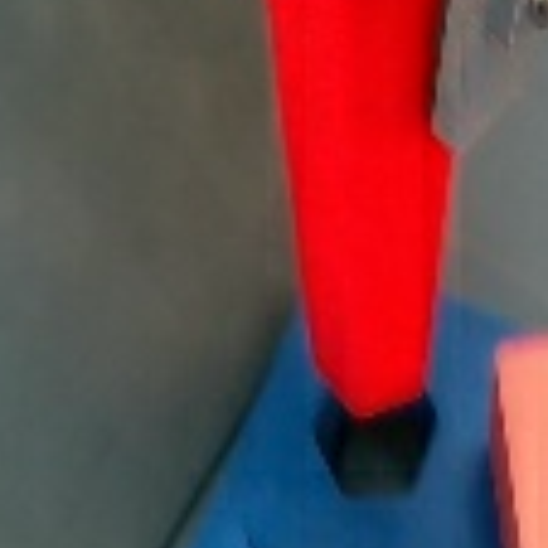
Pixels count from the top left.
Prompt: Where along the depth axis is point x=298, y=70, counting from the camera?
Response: 5.6 inches.

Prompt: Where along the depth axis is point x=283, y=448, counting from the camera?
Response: 10.8 inches.

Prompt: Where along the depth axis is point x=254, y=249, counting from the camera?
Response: 13.0 inches.

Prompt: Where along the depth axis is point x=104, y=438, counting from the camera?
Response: 11.8 inches.

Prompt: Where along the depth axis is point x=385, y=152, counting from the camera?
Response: 5.9 inches.

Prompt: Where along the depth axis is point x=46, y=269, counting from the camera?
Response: 11.3 inches.

